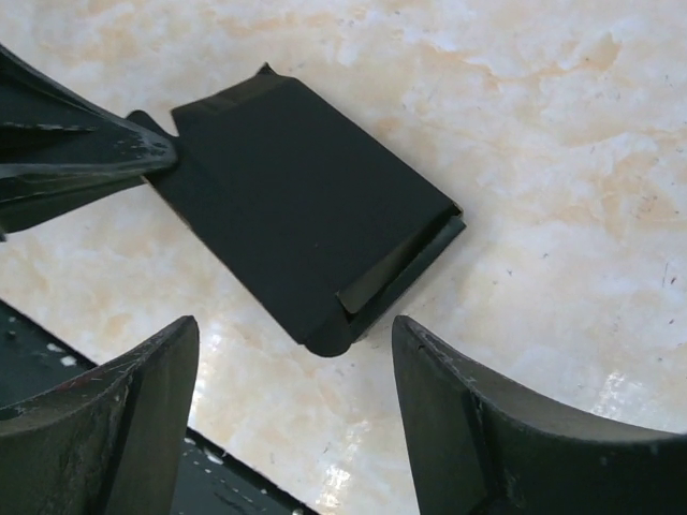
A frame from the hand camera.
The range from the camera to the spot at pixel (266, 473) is 25.5 cm.
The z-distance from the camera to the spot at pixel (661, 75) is 23.7 cm.
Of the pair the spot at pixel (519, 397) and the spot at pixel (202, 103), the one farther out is the spot at pixel (202, 103).
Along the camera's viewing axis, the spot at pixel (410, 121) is 26.6 cm out.
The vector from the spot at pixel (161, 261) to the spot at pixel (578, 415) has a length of 26.9 cm.
